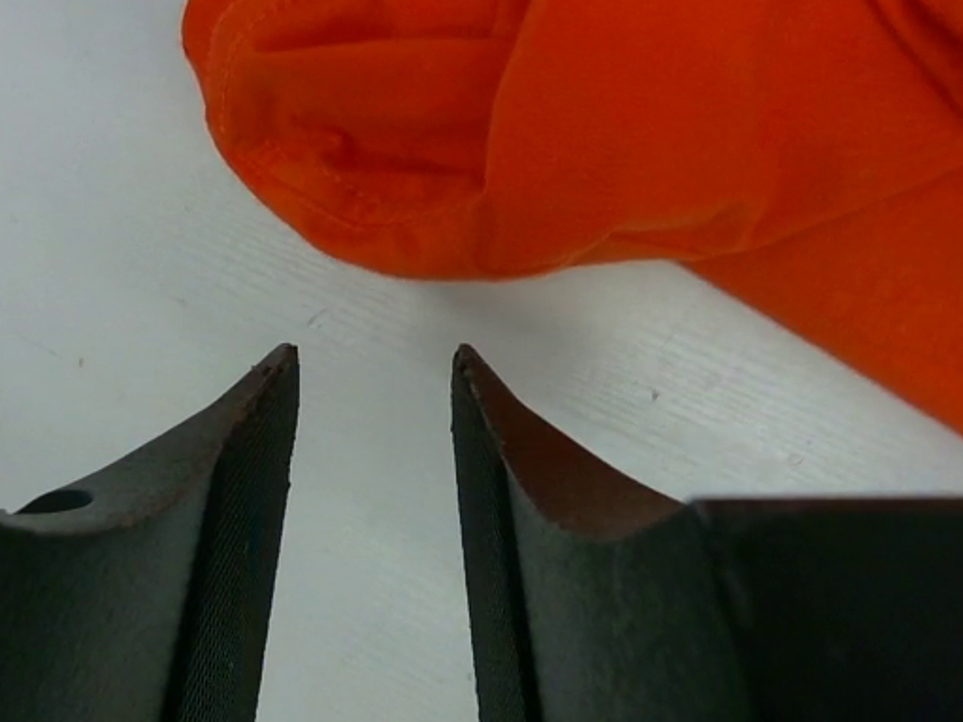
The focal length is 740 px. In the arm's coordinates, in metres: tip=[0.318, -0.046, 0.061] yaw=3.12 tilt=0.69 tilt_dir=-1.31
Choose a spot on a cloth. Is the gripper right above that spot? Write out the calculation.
Cloth: at (494, 48)
Spot straight below the gripper: (419, 333)
Gap right in the image ≈ 0.019 m
Gap up in the image ≈ 0.072 m
Image right, in the arm's axes = (cos(yaw), sin(yaw)) = (cos(3.12), sin(3.12)) = (-1.000, 0.022)
Image up, in the arm's axes = (-sin(yaw), cos(yaw)) = (-0.022, -1.000)
Move = gap right * image right + gap up * image up = 0.019 * (-1.000, 0.022) + 0.072 * (-0.022, -1.000) = (-0.021, -0.072) m
Target = tip + move = (0.318, -0.046) + (-0.021, -0.072) = (0.297, -0.118) m
Distance to move = sqrt((-0.021)^2 + (-0.072)^2) = 0.075 m
Lined up (within 0.02 m)? 0.075 >= 0.02, so no
